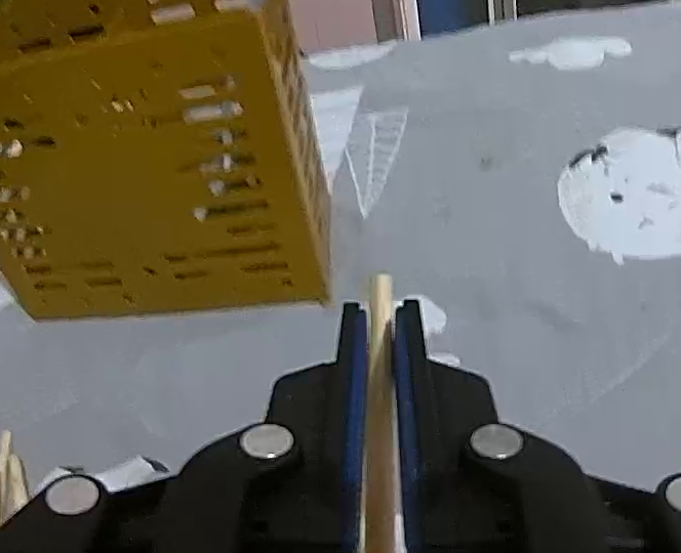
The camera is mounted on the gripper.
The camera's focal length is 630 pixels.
The camera is separated from the spot at pixel (529,147) by 31.4 cm.
The camera is separated from the spot at pixel (6,354) by 27.5 cm.
The camera is separated from the spot at pixel (344,441) by 8.9 cm.
The camera is separated from the spot at pixel (574,363) by 22.6 cm.
The camera is separated from the spot at pixel (478,261) by 27.0 cm.
The camera is separated from the spot at pixel (297,197) by 23.6 cm.
Along the camera's viewing axis, the spot at pixel (516,268) is 26.2 cm out.
The vector from the spot at pixel (478,261) to the spot at pixel (297,197) has a length of 8.6 cm.
